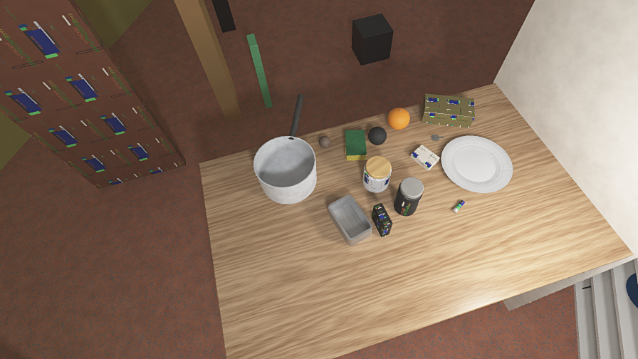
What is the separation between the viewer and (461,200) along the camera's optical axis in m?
1.10

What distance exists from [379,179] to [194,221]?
4.668ft

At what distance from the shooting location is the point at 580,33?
967 millimetres

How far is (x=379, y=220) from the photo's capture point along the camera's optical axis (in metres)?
1.02

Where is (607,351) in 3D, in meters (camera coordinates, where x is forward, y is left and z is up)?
(1.491, -1.264, -0.753)

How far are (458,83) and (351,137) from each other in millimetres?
1729

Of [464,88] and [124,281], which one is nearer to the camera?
[124,281]

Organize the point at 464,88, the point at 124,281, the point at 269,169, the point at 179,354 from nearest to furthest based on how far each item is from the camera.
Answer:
the point at 269,169
the point at 179,354
the point at 124,281
the point at 464,88

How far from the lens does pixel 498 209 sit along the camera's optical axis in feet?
3.57

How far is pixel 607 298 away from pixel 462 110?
122.0 centimetres

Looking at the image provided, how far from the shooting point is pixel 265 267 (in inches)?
40.71

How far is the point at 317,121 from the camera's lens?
8.032 ft

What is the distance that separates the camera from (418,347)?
167.9cm

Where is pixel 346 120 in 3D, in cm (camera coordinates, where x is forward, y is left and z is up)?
(244.1, -19.6, 42.6)

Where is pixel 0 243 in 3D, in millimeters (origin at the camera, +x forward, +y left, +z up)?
(2089, 1954, -391)

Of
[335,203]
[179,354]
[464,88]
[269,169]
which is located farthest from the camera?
[464,88]

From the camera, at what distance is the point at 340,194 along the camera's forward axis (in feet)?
3.76

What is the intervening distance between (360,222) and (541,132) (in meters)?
0.73

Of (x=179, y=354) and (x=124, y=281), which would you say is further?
(x=124, y=281)

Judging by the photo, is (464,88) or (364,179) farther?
(464,88)

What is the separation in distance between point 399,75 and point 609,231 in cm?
188.6

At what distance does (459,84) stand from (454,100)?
148.0 centimetres

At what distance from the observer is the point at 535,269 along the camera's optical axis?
0.99 m
